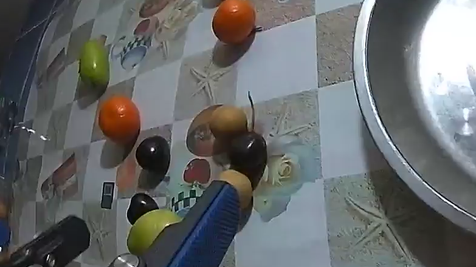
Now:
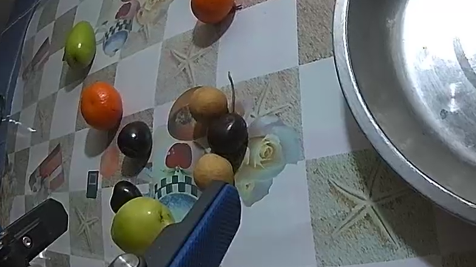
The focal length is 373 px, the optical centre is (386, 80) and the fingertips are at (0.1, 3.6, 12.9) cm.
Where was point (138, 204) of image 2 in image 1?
[155, 217]
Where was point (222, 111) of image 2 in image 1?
[242, 129]
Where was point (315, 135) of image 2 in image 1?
[333, 155]
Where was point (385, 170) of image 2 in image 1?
[400, 189]
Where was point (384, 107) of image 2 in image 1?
[400, 128]
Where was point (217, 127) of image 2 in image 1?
[237, 145]
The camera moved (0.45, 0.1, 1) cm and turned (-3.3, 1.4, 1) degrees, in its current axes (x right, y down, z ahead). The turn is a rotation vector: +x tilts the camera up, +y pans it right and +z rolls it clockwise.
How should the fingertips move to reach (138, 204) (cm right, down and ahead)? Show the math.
Same point in image 1: (155, 217)
Lens distortion: too large to triangulate
Estimated depth: about 18.9 cm
Right of the camera: about -15.7 cm
Down from the camera: about 7.9 cm
From the fingertips = (right, down, depth) - fingertips = (-15.7, 7.9, 18.9) - (0.1, 3.6, 12.9) = (-15.8, 4.3, 6.0) cm
Between the fingers? no
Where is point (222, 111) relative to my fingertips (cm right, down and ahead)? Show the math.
Same point in image 1: (242, 129)
Lens distortion: too large to triangulate
Estimated depth: about 22.1 cm
Right of the camera: about -10.4 cm
Down from the camera: about 2.0 cm
From the fingertips = (right, down, depth) - fingertips = (-10.4, 2.0, 22.1) - (0.1, 3.6, 12.9) = (-10.5, -1.6, 9.2) cm
Between the fingers? no
